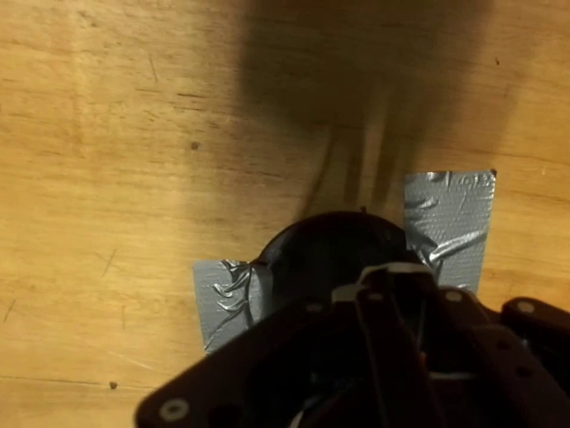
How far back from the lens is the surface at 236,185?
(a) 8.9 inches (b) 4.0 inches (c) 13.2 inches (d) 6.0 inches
a
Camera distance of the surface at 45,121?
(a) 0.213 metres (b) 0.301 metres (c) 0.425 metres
a
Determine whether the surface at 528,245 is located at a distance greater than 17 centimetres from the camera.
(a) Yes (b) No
a
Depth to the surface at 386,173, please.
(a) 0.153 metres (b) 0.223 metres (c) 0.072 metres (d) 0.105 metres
b
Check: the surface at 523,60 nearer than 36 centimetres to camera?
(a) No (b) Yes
b
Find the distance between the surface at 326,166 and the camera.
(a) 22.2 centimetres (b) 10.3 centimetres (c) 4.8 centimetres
a
